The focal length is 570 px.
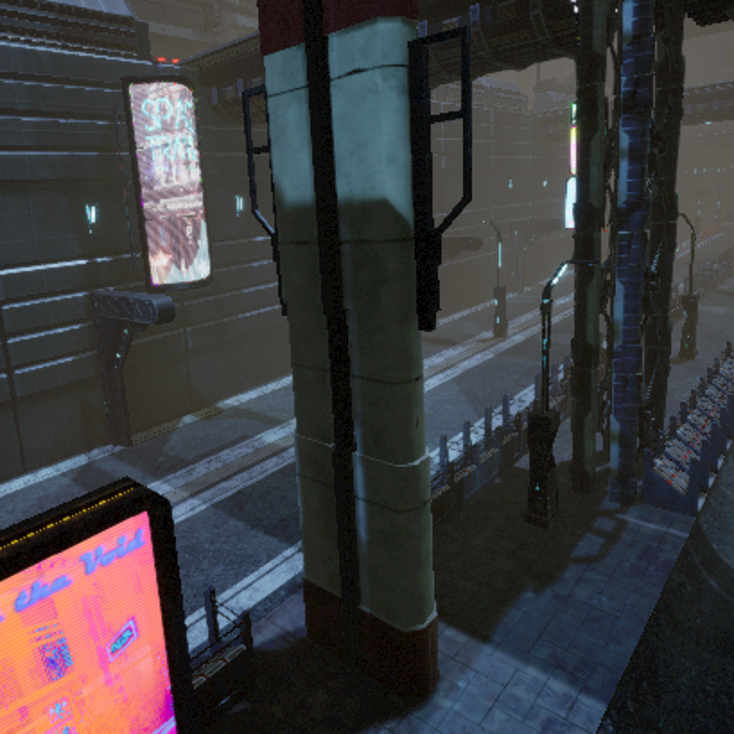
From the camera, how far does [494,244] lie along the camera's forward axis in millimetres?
37841

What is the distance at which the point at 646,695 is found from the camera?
32.1ft

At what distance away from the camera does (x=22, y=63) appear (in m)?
13.7

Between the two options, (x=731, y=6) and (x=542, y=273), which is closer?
(x=731, y=6)

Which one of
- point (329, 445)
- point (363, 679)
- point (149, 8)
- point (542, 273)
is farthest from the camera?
point (542, 273)

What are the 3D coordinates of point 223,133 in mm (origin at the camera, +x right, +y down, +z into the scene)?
(-5196, -8422, 19419)

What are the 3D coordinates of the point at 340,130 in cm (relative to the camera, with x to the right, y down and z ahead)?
(-36, -297, 693)

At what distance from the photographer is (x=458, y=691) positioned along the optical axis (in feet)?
30.0

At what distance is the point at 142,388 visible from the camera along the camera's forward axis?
1860 centimetres

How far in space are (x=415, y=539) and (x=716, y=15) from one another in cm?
1172

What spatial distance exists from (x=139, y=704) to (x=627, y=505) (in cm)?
1066

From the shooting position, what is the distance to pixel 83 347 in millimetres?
16443

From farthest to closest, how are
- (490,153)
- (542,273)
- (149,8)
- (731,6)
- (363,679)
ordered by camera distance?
(542,273), (490,153), (149,8), (731,6), (363,679)

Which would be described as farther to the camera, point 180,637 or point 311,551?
point 311,551

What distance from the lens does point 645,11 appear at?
11089 mm

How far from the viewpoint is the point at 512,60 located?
1407cm

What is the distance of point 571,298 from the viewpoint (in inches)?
1494

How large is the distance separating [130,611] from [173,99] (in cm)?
1522

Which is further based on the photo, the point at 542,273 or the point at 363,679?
the point at 542,273

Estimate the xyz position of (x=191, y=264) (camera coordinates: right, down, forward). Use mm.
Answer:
(-6204, -3610, 19162)

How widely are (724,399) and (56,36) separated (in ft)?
73.8

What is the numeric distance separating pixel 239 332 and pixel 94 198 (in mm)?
7370

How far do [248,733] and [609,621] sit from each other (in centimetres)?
608
